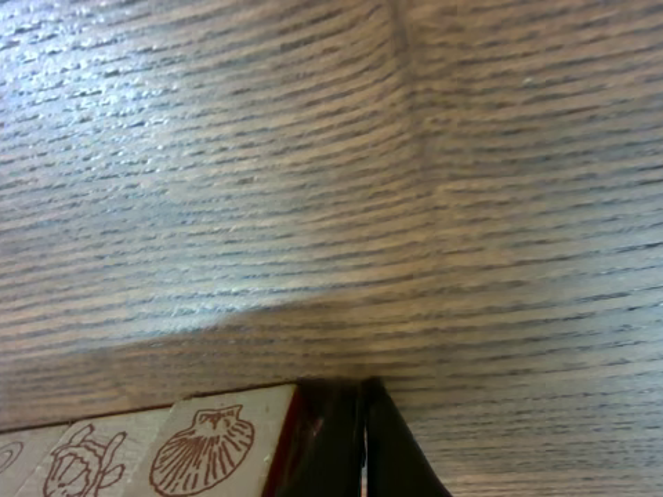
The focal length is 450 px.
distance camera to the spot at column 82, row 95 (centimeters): 7.3
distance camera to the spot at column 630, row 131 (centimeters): 6.1
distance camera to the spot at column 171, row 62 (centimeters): 6.8
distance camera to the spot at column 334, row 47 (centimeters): 6.3
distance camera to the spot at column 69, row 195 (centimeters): 8.2
